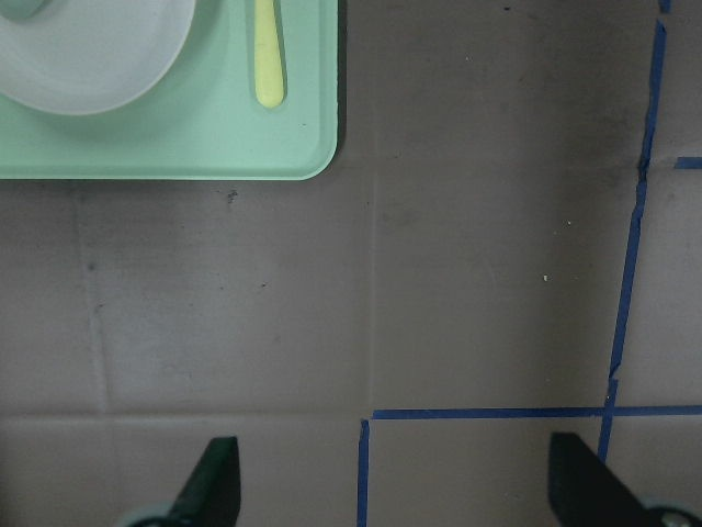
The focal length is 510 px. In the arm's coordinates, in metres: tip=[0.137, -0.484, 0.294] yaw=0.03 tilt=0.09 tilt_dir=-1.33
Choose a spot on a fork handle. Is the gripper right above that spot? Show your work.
Fork handle: at (267, 55)
Spot straight below the gripper: (361, 268)
Offset right in the image ≈ -0.074 m
Offset up in the image ≈ 0.177 m
Image right, in the arm's axes = (cos(yaw), sin(yaw)) = (cos(0.03), sin(0.03)) = (1.000, 0.030)
Image up, in the arm's axes = (-sin(yaw), cos(yaw)) = (-0.030, 1.000)
Move = offset right × image right + offset up × image up = -0.074 × (1.000, 0.030) + 0.177 × (-0.030, 1.000) = (-0.079, 0.175) m
New position = tip + move = (0.137, -0.484) + (-0.079, 0.175) = (0.058, -0.309) m
Length of the move = √((-0.079)² + 0.175²) = 0.192 m
Lined up (within 0.02 m)? 0.192 ≥ 0.02, so no
